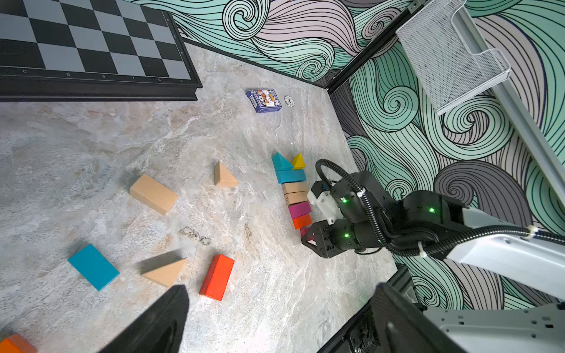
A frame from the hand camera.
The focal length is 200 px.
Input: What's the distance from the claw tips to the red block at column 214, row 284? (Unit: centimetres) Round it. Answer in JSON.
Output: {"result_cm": 25}
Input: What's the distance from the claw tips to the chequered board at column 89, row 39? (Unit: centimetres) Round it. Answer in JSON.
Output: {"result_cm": 45}
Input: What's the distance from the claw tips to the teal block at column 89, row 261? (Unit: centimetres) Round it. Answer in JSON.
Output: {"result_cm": 27}
